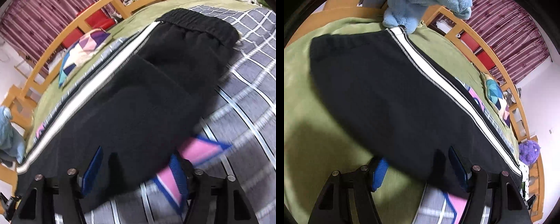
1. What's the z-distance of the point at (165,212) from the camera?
3.1 inches
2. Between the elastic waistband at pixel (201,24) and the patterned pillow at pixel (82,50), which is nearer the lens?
the elastic waistband
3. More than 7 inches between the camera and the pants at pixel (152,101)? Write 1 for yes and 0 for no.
0
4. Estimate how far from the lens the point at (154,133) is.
4.3 inches
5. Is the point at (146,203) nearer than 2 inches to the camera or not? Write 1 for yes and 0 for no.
0
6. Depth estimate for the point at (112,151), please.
4.8 inches
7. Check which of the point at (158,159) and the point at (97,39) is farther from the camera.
the point at (97,39)
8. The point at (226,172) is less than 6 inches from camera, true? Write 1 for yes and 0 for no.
1
